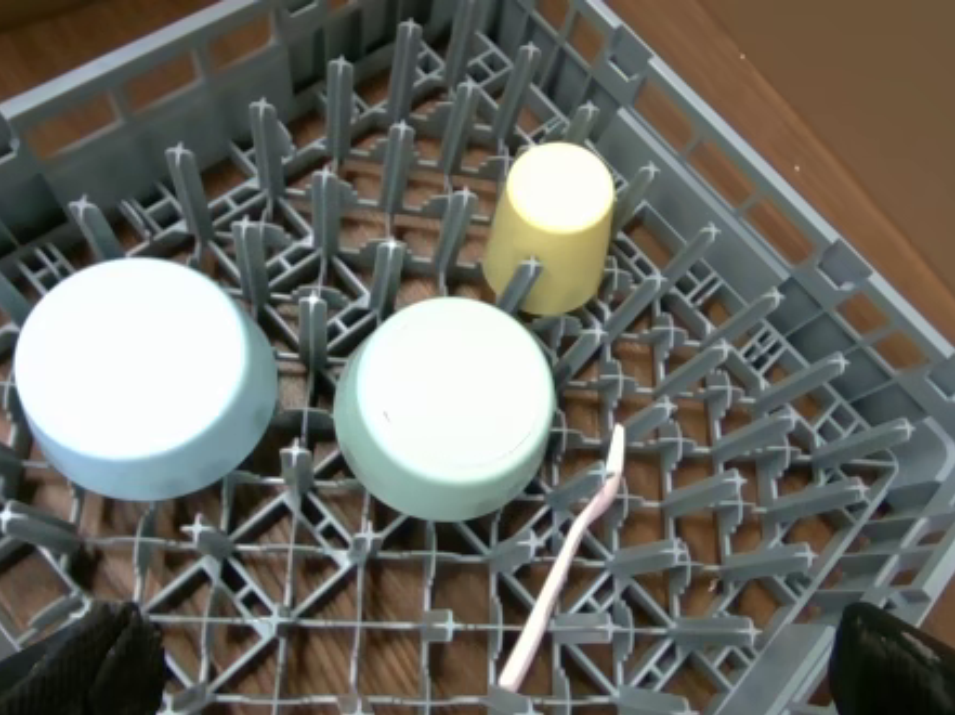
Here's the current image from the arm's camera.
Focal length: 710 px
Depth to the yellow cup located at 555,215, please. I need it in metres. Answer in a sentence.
The yellow cup located at 555,215 is at a depth of 0.370 m.
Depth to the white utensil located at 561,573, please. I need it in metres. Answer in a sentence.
The white utensil located at 561,573 is at a depth of 0.379 m.
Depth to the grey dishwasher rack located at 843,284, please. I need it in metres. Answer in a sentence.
The grey dishwasher rack located at 843,284 is at a depth of 0.436 m.
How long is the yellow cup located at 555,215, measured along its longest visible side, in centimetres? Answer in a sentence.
In the real world, the longest dimension of the yellow cup located at 555,215 is about 10.2 cm.
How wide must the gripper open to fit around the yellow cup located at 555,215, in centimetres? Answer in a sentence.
The breadth of the yellow cup located at 555,215 is about 6.4 cm.
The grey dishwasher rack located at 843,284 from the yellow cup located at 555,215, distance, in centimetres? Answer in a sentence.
The direct distance between the grey dishwasher rack located at 843,284 and the yellow cup located at 555,215 works out to 19.8 cm.
